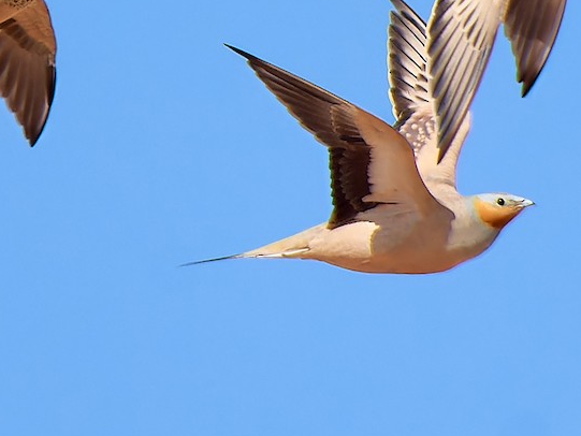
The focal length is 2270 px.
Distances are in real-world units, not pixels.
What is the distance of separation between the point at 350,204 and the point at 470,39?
1474 millimetres

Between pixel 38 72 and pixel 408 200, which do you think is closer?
pixel 408 200

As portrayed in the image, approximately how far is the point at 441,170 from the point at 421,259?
4.11 ft

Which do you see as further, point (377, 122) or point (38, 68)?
point (38, 68)

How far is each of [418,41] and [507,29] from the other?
2.79ft

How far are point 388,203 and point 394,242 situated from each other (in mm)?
288

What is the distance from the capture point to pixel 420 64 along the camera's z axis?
62.3 feet

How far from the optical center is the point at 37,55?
20163 mm

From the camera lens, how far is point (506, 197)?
1695cm

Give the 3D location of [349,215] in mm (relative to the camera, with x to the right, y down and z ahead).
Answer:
(428, -20, 16480)

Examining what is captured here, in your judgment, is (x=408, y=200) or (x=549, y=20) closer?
(x=408, y=200)

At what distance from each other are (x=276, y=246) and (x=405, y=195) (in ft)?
3.29

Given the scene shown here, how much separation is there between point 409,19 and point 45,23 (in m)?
3.28

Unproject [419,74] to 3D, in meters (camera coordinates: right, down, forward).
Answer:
(1.07, -1.19, 18.92)

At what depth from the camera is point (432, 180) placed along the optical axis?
1748 centimetres

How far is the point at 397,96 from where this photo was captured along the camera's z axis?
18.8 m

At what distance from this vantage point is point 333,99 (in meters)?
15.8

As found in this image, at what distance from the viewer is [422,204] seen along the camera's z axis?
649 inches

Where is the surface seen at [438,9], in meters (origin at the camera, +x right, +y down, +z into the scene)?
(1.07, -1.51, 16.41)

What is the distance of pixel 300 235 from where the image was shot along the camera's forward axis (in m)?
16.5

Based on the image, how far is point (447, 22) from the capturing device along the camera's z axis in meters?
16.3
